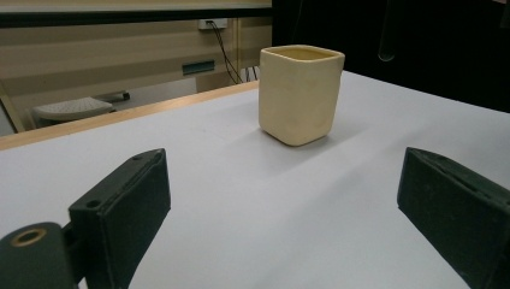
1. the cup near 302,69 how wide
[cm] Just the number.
9.4
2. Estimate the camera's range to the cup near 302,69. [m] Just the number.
0.278
